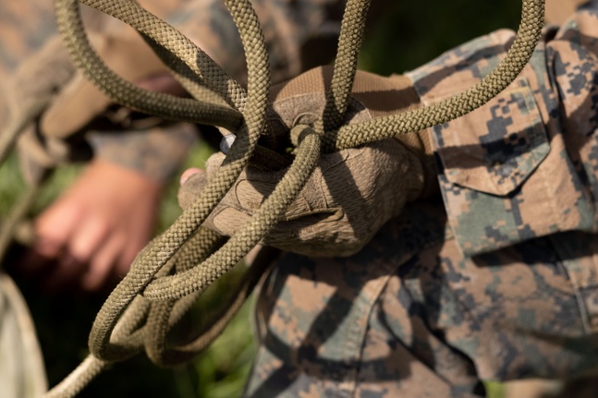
The distance between the lens and the tan tactical glove seen at 336,174 is 68.4 cm.
The distance between the lens and the spot at pixel 545,306 is 76.1 cm.
The distance between the lens and the spot at pixel 533,213 is 72.5 cm.
The distance between the lens and the spot at pixel 391,154 is 70.2 cm.
The distance between the lens and the spot at pixel 509,325 is 76.6 cm.
The real-world distance between the tan tactical glove seen at 336,174 and the spot at pixel 509,325 is approximately 14.8 cm.
